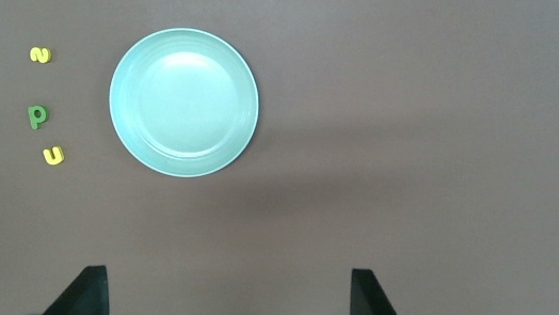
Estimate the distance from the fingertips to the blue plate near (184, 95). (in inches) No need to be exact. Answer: 17
